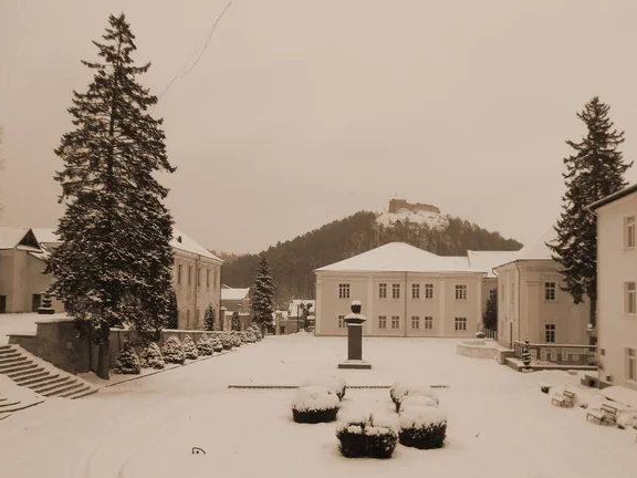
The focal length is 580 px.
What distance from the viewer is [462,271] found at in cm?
5484

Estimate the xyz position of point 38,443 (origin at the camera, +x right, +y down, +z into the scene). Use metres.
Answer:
(-6.52, 4.75, 13.52)

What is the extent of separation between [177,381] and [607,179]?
24.1 meters

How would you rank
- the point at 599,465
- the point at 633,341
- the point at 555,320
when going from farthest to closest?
the point at 555,320 > the point at 633,341 > the point at 599,465

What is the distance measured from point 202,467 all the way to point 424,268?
45.5 m

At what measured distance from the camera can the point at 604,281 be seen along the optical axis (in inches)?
955

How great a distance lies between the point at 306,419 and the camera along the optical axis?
16113 mm

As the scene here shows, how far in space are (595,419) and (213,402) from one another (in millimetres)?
11983

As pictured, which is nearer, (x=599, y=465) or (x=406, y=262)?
(x=599, y=465)

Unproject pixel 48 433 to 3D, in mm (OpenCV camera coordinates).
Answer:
(-6740, 4840, 14498)

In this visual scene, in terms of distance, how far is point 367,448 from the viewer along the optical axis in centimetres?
1257

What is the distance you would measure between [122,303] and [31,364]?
371 cm

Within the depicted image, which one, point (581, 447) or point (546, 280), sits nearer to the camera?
point (581, 447)

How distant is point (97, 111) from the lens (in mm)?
22672

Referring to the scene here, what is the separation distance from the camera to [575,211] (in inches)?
1237

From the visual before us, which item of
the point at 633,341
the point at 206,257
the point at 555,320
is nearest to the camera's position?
the point at 633,341

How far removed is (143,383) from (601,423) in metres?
16.8

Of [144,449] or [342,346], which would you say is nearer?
[144,449]

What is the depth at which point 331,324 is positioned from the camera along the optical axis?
2136 inches

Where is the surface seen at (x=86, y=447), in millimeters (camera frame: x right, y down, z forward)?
(-5277, 4750, 13243)

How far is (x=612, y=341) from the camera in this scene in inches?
911

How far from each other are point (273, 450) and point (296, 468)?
1.48 m

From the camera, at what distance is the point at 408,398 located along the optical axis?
49.4 ft
